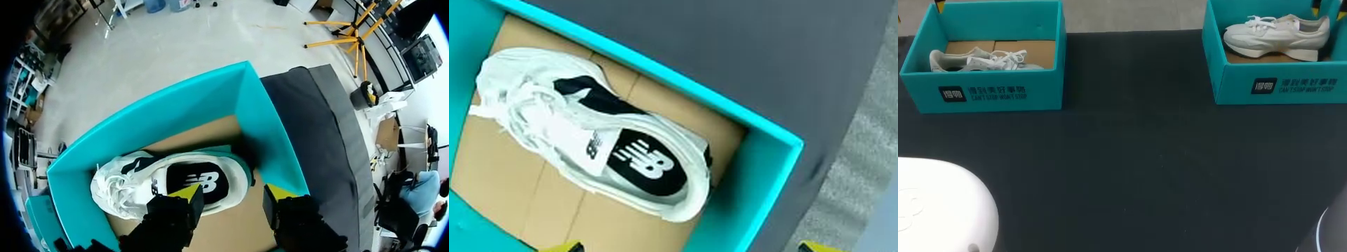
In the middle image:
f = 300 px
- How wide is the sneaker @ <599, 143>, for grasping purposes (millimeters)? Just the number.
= 88
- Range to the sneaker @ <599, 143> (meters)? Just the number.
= 0.248
